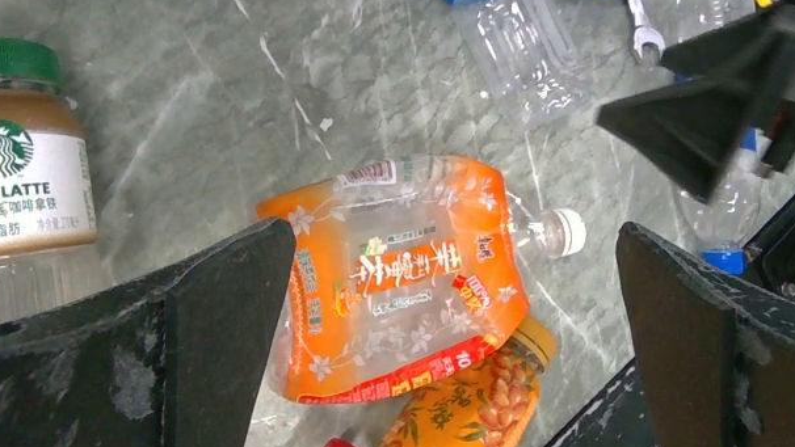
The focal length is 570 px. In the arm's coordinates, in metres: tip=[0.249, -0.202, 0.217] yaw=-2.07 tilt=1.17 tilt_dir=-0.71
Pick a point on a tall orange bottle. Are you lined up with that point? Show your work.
Tall orange bottle: pixel (451, 437)
Where the gripper would land if lowered vertically: (333, 258)
Error right in the image ≈ 0.069 m
Error up in the image ≈ -0.087 m
Image right, in the arm's axes = (cos(yaw), sin(yaw)) = (cos(-2.07), sin(-2.07)) = (-0.479, -0.878)
Image up, in the arm's axes = (-sin(yaw), cos(yaw)) = (0.878, -0.479)
Move = error right × image right + error up × image up = 0.069 × (-0.479, -0.878) + (-0.087) × (0.878, -0.479) = (-0.109, -0.019) m
New position = tip + move = (0.249, -0.202) + (-0.109, -0.019) = (0.140, -0.221) m
Length of the move = √((-0.109)² + (-0.019)²) = 0.111 m
Lined up (within 0.02 m)? 0.111 ≥ 0.02, so no
